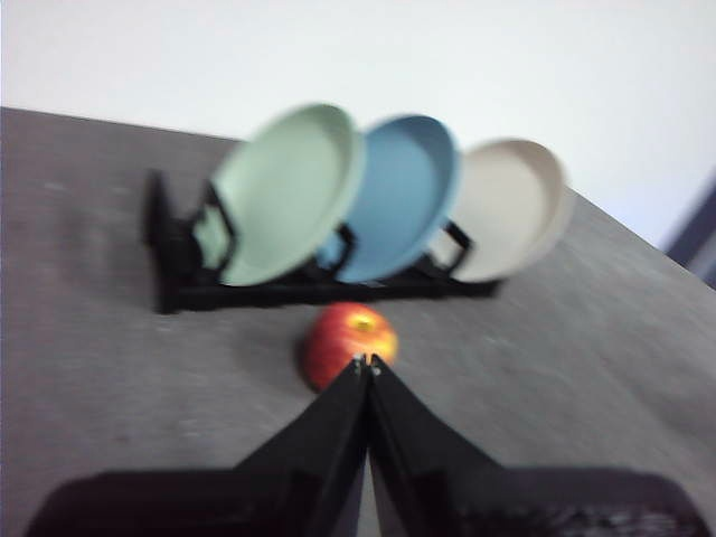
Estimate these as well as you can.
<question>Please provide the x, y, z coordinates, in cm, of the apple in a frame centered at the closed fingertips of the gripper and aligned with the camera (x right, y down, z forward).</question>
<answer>(-1.3, 2.1, 27.1)</answer>
